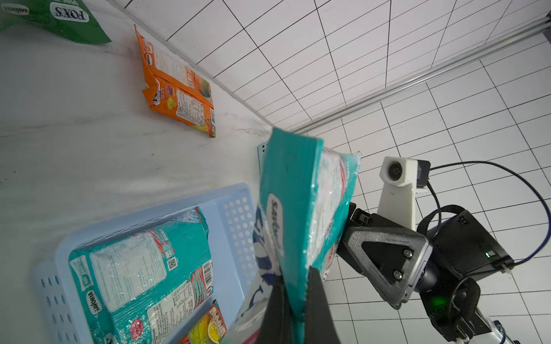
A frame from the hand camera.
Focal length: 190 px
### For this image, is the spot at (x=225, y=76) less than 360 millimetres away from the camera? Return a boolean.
False

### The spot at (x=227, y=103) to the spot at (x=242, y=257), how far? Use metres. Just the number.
0.38

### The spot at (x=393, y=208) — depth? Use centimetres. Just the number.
20

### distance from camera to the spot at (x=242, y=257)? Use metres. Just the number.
0.40

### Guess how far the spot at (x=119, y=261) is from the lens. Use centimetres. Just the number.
20

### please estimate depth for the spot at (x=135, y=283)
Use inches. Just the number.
8

